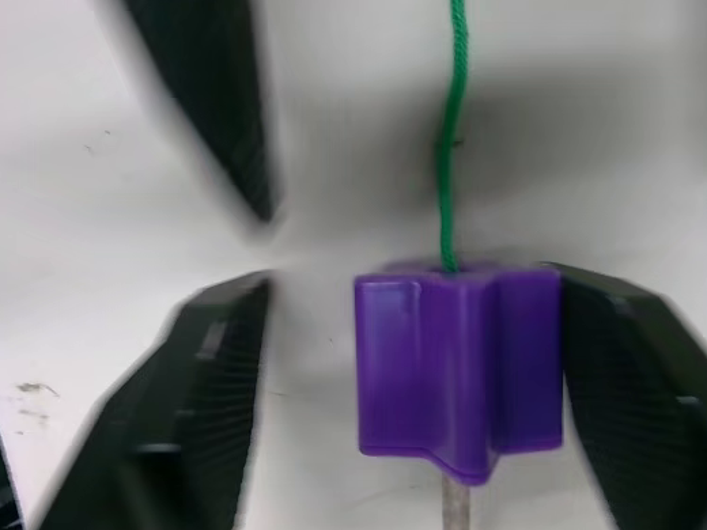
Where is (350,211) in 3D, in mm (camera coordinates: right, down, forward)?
(-1, -10, 102)

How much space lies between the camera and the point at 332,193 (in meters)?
0.102

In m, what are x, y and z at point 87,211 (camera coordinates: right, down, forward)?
(-0.054, -0.011, 0.107)

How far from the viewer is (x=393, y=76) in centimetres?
9.9

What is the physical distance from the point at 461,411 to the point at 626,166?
0.188 ft

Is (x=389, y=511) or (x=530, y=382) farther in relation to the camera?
(x=389, y=511)

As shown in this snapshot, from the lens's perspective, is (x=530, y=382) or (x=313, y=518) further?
(x=313, y=518)

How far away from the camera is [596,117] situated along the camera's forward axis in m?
0.098

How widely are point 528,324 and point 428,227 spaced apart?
0.089ft

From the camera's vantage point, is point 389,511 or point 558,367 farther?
point 389,511

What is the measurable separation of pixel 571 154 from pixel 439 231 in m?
0.029

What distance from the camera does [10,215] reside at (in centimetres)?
10.8

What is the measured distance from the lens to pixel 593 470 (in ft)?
0.270

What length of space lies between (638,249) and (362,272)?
0.053 metres

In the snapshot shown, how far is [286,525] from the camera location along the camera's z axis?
10.9 centimetres

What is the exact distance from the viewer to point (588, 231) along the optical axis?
10.1 centimetres

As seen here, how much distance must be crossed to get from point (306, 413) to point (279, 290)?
0.025 m

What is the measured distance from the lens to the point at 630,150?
0.099 meters

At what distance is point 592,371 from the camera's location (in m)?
0.083

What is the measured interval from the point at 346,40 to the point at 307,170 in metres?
0.025

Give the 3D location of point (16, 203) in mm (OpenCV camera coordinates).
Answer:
(-69, -13, 108)
